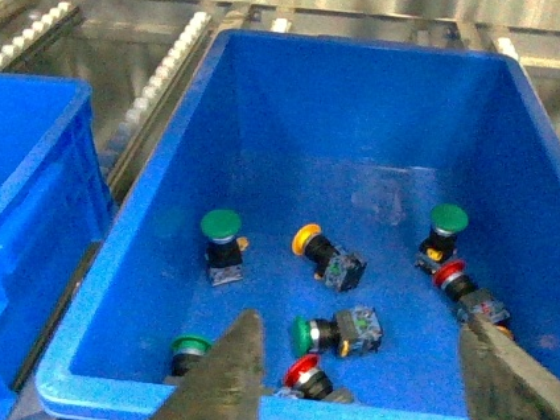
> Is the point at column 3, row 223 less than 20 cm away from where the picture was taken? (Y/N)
N
